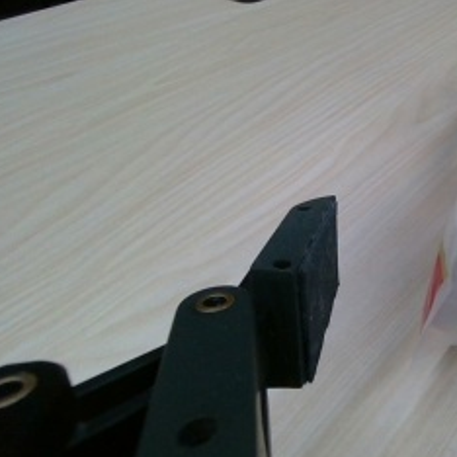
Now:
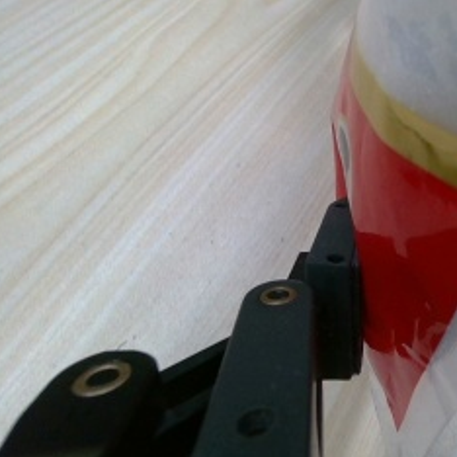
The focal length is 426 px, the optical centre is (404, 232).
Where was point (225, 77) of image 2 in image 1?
[386, 170]
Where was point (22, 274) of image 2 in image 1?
hidden
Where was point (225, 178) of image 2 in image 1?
[379, 235]
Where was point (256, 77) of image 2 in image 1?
[406, 172]
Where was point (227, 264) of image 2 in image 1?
[374, 289]
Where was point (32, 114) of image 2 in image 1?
[275, 179]
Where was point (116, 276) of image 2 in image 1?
hidden
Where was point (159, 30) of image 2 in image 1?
[349, 134]
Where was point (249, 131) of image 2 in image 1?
[397, 207]
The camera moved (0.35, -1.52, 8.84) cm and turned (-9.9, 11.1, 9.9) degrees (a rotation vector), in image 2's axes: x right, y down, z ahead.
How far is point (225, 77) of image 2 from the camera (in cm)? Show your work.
Same point in image 1: (386, 170)
Lens distortion: small
Corrected for the turn = (386, 170) rotated by (9.9, -11.1, -9.9) degrees = (281, 101)
Disparity in x = 281 − 225 = 56 px
Pixels from centre = 281 − 404 = -123 px
Depth = (focal length × move right − pixels from centre × move ahead) / disparity = (426 × 0.35 − (-123) × 8.84) / 56 = (149.1 − (-1087.32)) / 56 = 1236.42 / 56 = 22.1 cm
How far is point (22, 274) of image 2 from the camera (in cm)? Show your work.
Same point in image 1: hidden, so can't triangulate
Depth ≈ 14.7 cm
